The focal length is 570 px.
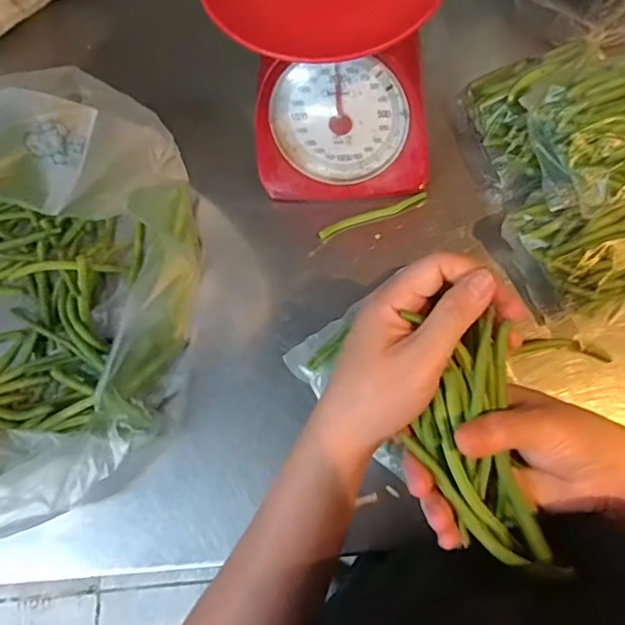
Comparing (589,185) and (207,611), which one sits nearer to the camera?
(207,611)

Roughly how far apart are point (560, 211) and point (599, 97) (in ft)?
0.268

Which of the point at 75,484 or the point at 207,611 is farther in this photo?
the point at 75,484

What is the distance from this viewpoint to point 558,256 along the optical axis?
38.5cm

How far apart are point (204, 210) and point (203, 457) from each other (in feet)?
0.688

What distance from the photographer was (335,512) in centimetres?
28.9

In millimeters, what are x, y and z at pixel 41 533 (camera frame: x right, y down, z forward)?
(-208, 170, 484)

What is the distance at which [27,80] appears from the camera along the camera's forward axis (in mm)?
349

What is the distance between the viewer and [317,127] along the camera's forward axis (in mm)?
441

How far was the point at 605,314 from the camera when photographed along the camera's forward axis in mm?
382

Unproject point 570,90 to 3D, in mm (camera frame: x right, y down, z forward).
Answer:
(183, -158, 375)

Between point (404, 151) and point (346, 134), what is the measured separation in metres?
0.048

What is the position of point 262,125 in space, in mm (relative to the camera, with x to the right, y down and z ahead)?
(-37, -146, 436)

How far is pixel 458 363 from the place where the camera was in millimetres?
282

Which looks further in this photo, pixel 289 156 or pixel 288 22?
pixel 289 156

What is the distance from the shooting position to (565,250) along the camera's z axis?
0.383m

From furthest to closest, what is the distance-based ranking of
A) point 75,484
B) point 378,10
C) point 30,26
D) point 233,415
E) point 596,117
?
point 30,26
point 233,415
point 75,484
point 596,117
point 378,10

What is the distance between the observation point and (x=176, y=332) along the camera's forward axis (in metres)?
0.456

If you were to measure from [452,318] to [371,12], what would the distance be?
0.199m

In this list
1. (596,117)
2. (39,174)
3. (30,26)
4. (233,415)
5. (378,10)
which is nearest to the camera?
(39,174)

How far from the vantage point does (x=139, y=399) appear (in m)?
0.429

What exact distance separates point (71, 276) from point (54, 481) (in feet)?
0.519
